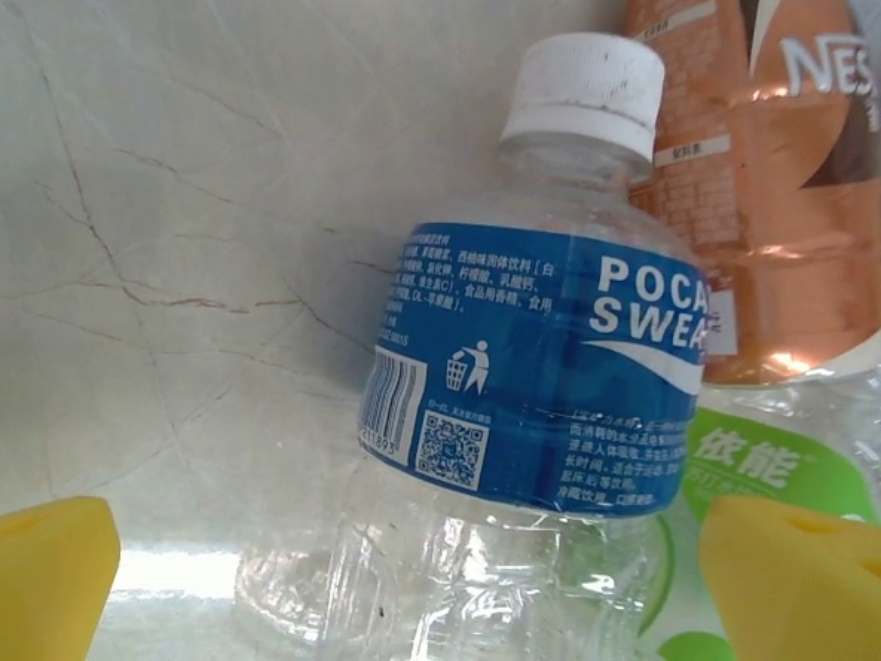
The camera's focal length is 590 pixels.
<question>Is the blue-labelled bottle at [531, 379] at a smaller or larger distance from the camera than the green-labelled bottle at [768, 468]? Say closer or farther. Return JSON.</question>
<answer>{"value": "closer"}</answer>
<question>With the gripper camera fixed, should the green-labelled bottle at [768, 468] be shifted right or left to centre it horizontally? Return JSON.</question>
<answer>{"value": "left"}</answer>
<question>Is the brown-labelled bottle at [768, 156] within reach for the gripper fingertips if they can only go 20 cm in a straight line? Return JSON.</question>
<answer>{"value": true}</answer>
